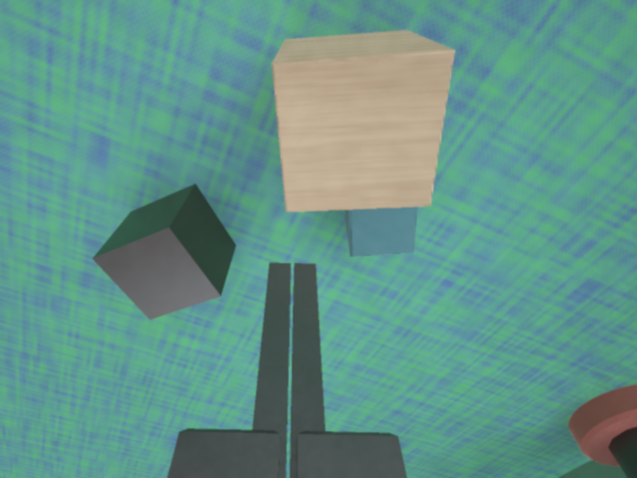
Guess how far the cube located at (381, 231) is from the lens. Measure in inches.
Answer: ~6.9 inches
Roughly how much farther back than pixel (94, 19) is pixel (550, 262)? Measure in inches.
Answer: ~3.1 inches
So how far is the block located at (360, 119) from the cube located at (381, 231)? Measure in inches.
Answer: ~2.8 inches
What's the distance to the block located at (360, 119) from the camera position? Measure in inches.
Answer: ~4.5 inches
